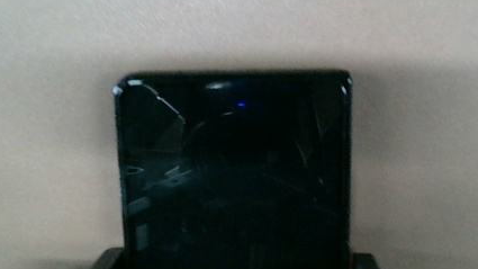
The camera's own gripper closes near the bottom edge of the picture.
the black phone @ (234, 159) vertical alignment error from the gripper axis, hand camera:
up by 5 cm
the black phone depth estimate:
12 cm
